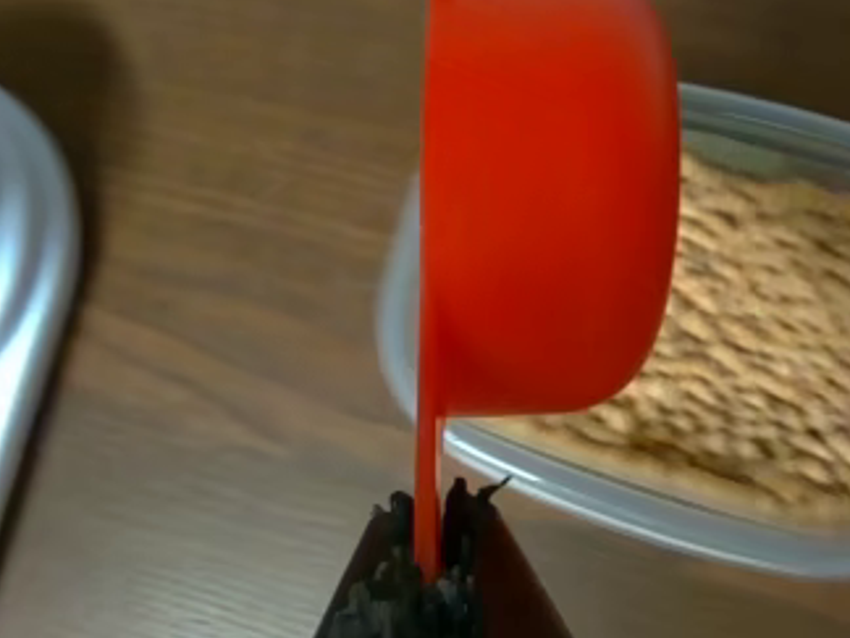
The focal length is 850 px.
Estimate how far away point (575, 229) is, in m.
0.091
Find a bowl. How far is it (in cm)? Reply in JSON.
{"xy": [772, 143], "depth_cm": 23.8}
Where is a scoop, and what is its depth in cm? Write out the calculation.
Pixel: (552, 164)
Edges: (422, 263), (671, 268)
Size in pixels = √((671 - 422)² + (268 - 263)²) = 249 px
True size ≈ 2.9 cm
Distance from the camera = focal length · true size / size in pixels = 850 · 2.9 / 249 = 9.9 cm
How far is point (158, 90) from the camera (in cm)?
34.4
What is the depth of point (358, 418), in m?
0.309
